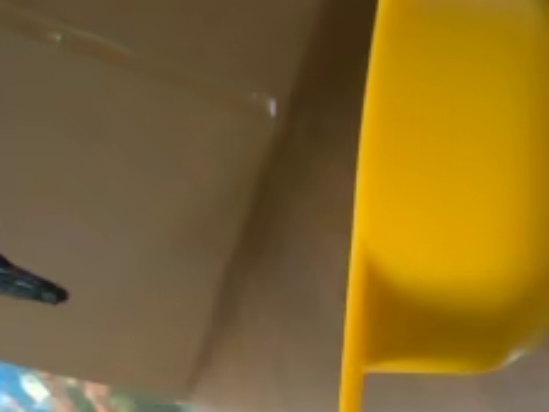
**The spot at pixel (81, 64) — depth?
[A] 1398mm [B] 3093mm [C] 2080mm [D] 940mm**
D

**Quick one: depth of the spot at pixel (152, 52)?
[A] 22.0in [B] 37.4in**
B

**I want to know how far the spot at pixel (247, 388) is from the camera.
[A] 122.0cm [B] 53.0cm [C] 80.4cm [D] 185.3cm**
C

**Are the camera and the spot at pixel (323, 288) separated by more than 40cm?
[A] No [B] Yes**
B

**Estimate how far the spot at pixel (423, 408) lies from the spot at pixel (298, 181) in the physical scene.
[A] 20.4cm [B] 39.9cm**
B

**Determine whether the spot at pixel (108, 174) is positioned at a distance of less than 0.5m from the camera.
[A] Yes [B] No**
B

